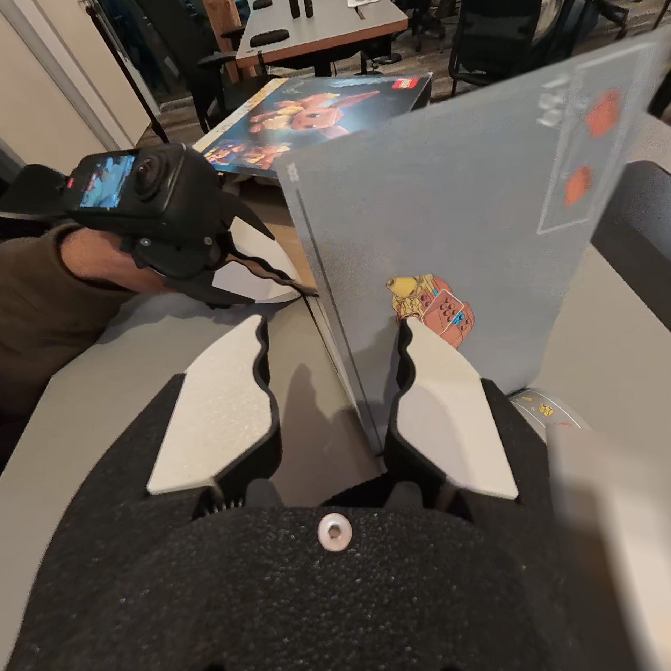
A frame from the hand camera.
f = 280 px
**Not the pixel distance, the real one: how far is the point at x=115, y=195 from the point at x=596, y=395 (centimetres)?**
About 33.4 centimetres.

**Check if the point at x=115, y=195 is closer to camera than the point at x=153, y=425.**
Nope.

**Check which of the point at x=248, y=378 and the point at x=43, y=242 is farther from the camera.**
The point at x=43, y=242.

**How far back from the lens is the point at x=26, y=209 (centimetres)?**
About 30.9 centimetres.

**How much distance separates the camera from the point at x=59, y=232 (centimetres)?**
About 23.9 centimetres.

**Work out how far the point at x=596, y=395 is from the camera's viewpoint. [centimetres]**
About 20.6 centimetres.

